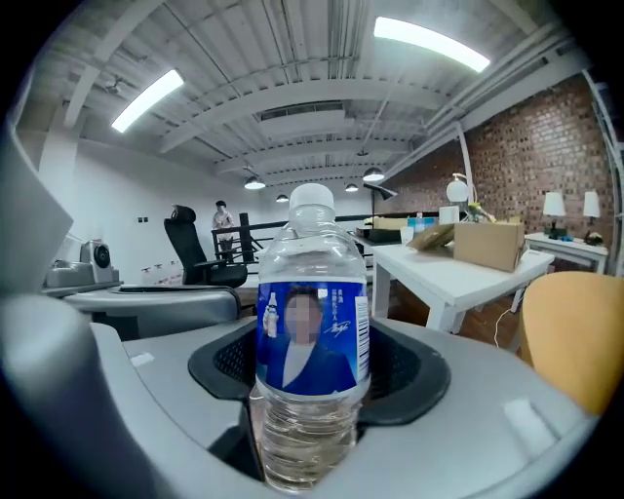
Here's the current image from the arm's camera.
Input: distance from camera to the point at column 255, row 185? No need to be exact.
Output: about 3.4 m
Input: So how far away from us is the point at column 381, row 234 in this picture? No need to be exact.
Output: about 0.9 m
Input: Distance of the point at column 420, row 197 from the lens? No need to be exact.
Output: about 3.2 m
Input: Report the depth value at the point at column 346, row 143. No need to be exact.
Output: about 3.3 m
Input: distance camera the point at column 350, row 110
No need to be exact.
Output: about 2.1 m
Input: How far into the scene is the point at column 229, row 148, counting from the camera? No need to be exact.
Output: about 3.0 m
